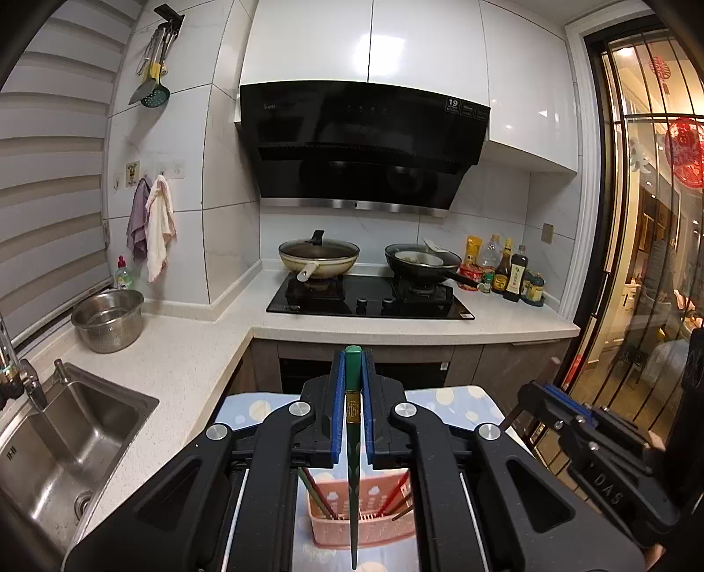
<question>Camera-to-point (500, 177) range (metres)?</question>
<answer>1.220</answer>
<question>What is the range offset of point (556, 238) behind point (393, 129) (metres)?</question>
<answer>0.207</answer>
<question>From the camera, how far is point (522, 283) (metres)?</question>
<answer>1.120</answer>
